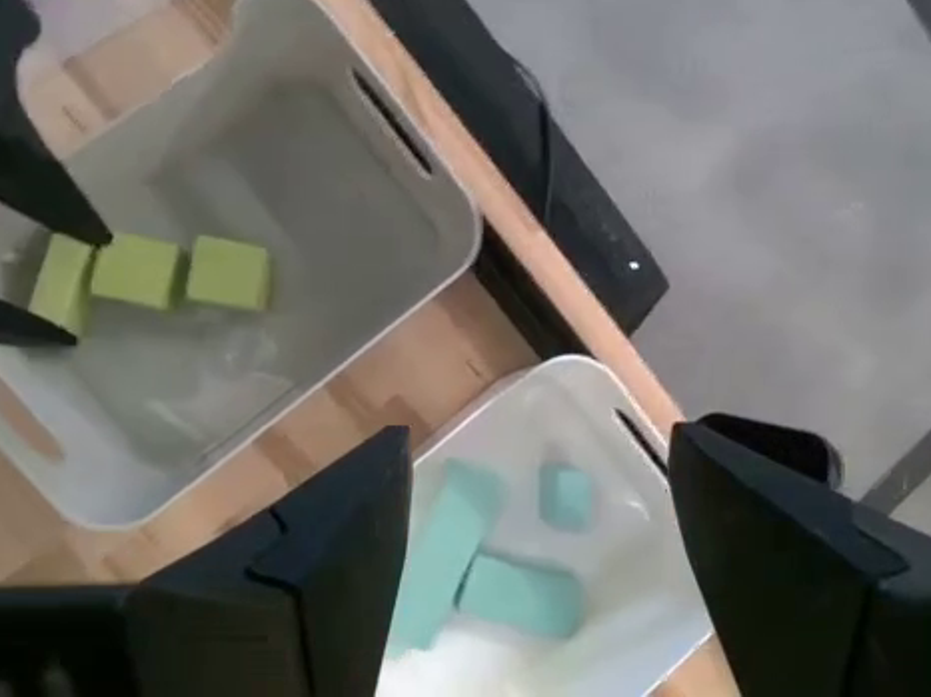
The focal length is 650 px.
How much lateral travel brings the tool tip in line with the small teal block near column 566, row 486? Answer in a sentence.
To line the gripper up with the small teal block near column 566, row 486, it needs to move 1.3 inches to the right.
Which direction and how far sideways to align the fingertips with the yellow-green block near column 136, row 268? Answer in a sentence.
The arm's lateral step to align the jaws with the yellow-green block near column 136, row 268 is 6.7 inches to the left.
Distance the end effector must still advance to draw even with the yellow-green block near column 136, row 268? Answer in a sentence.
The axial distance from the jaws to the yellow-green block near column 136, row 268 is 7.4 inches.
